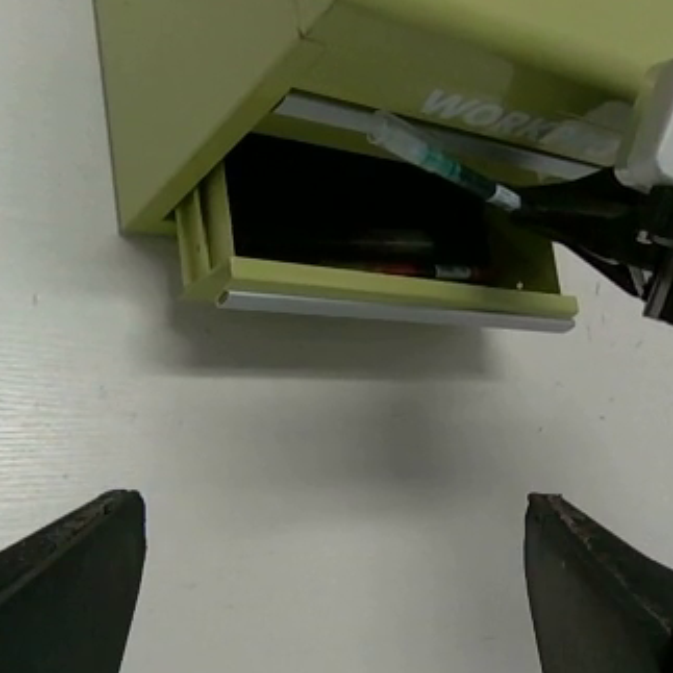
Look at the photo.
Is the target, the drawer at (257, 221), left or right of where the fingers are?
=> left
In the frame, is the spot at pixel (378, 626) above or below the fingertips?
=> below
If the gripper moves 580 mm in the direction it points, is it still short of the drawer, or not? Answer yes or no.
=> no
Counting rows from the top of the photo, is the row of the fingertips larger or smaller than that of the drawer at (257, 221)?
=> larger
